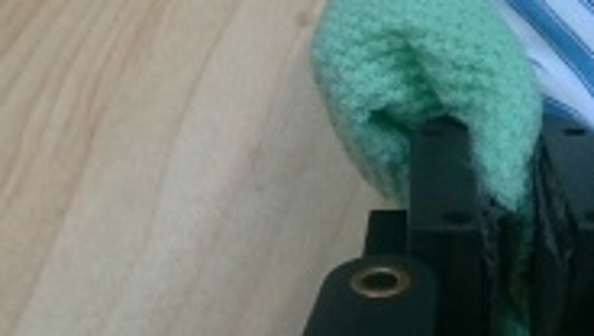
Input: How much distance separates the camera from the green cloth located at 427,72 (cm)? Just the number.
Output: 9.7
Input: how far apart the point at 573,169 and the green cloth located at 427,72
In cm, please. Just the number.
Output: 2.5
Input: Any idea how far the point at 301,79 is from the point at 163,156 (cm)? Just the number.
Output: 3.2
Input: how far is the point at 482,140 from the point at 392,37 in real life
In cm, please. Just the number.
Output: 2.0
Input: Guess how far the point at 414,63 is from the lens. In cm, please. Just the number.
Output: 9.9
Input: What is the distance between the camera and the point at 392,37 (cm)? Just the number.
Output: 9.9
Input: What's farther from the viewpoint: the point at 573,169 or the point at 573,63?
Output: point at 573,63
